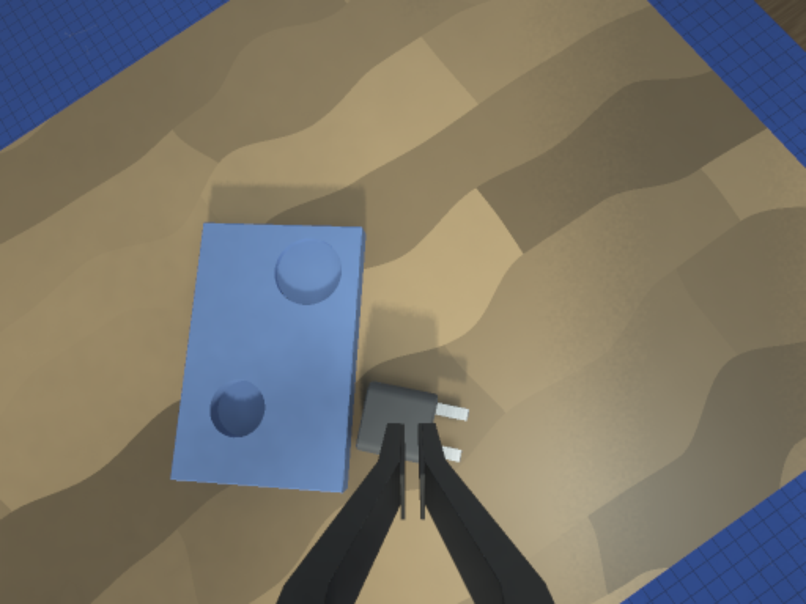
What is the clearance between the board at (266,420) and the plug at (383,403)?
0.7 centimeters.

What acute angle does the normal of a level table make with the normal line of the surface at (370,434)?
1°.

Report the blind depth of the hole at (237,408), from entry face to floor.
1.1 centimeters.

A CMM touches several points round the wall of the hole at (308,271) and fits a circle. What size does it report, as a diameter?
4.0 centimeters.

